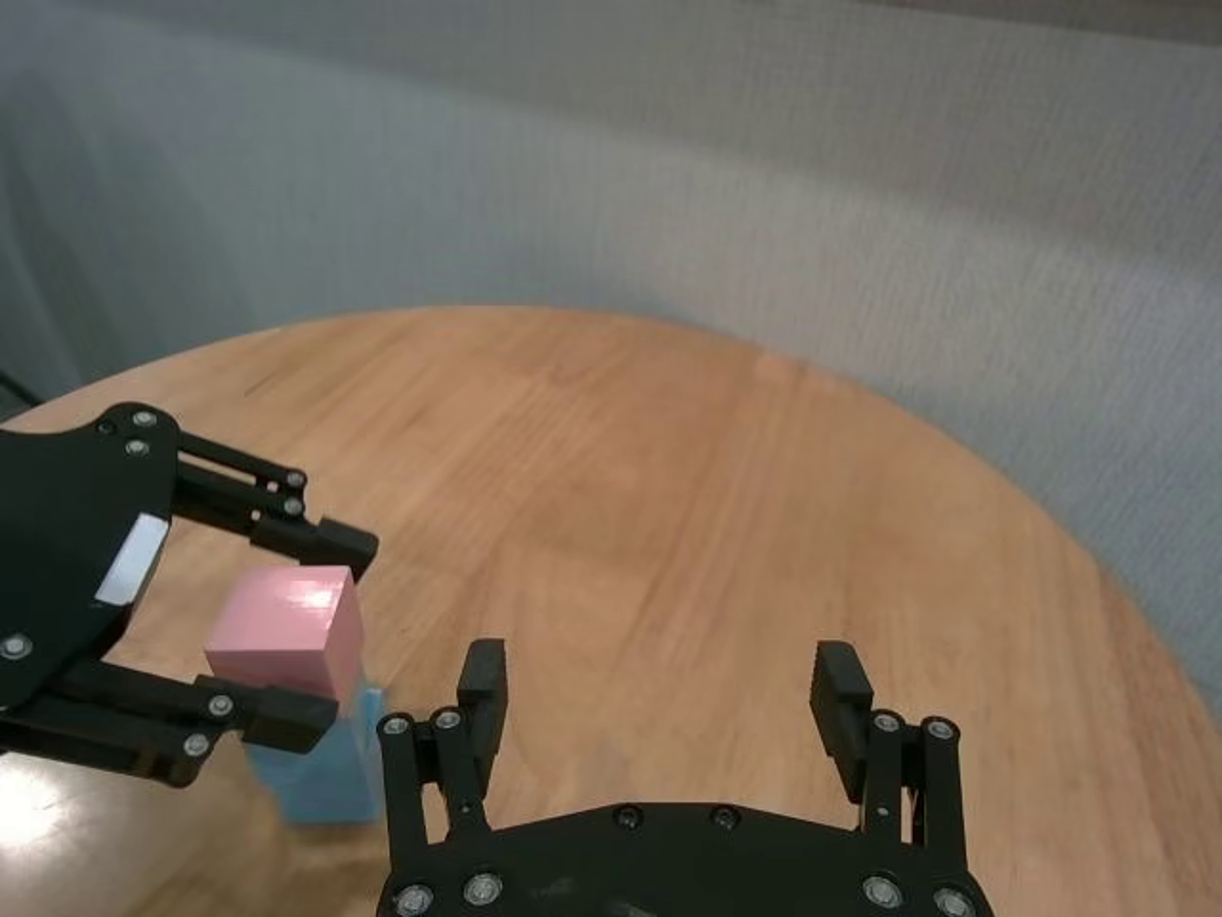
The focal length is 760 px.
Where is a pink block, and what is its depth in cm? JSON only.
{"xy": [291, 631], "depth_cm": 19.3}
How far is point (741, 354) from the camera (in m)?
0.51
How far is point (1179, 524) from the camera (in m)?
0.42
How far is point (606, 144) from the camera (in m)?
0.52
